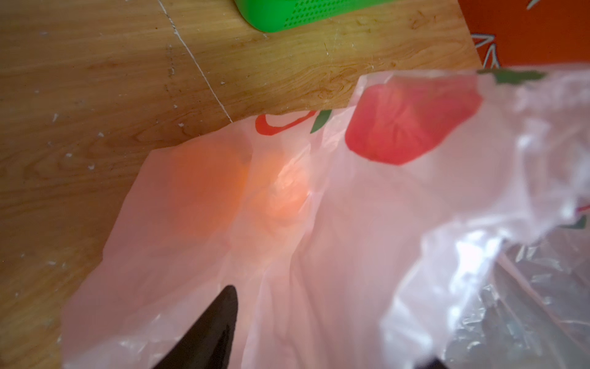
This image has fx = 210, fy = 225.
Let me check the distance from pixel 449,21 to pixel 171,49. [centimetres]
52.2 centimeters
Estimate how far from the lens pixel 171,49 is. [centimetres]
21.5 centimeters
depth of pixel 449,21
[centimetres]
42.4 centimeters
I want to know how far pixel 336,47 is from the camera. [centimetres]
29.8 centimeters
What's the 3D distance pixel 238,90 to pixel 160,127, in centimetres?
8.9 centimeters
